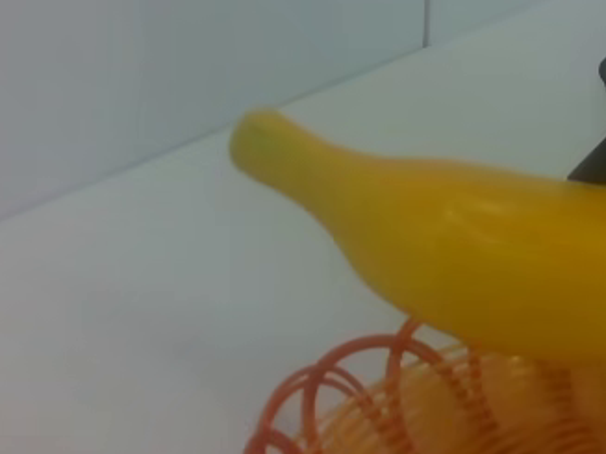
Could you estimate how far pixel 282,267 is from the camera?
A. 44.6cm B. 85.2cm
A
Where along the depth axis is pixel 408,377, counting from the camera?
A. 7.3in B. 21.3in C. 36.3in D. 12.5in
D
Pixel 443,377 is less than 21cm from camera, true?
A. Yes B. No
B
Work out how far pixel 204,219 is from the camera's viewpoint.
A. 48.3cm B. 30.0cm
A
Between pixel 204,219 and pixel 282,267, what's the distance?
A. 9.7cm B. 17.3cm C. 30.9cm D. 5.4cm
D
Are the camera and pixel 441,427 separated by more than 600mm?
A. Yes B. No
B
